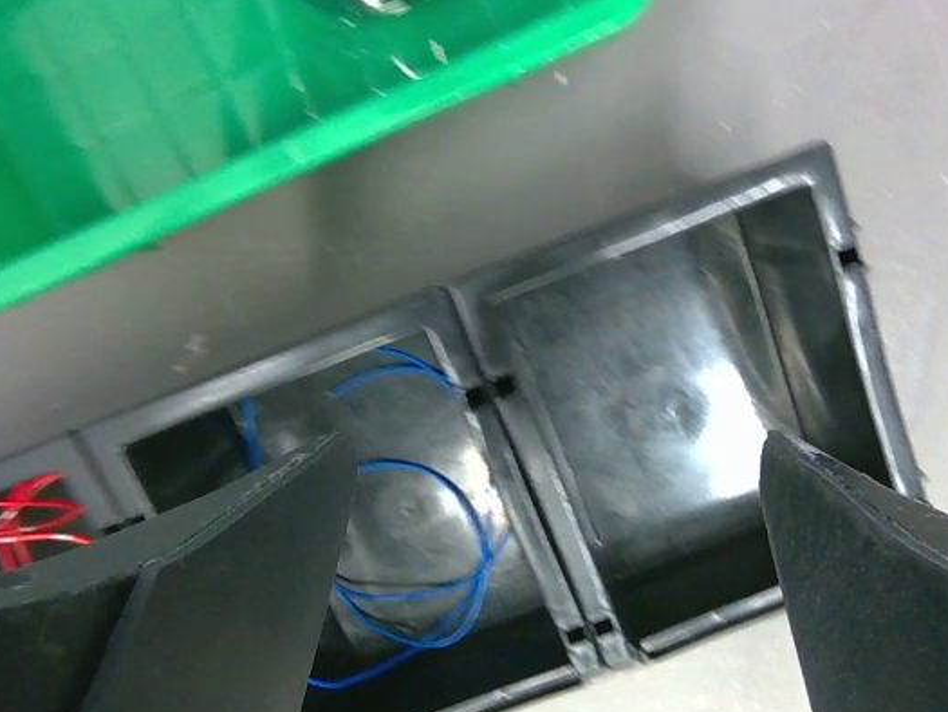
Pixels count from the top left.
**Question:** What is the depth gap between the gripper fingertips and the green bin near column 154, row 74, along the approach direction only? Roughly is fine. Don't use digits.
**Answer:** Seventeen centimetres

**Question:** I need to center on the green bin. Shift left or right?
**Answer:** Left

